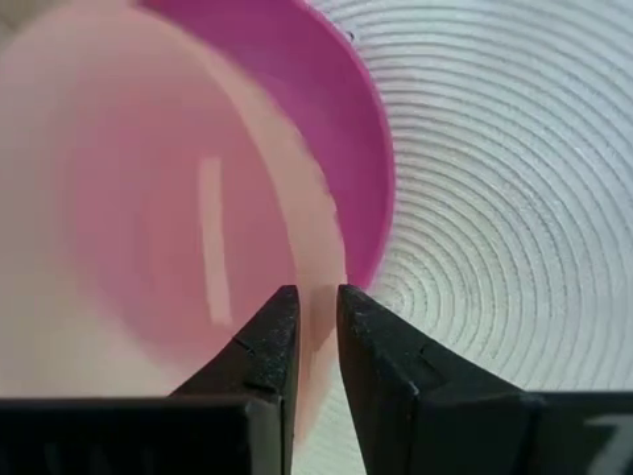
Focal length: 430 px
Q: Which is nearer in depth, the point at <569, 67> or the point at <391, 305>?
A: The point at <569, 67>
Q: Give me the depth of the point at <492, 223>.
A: Approx. 19.9 cm
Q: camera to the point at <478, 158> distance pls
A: Approx. 19.7 cm
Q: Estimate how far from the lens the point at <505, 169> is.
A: Approx. 19.5 cm
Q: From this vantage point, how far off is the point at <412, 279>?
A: Approx. 21.3 cm
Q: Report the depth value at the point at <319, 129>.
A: Approx. 20.0 cm
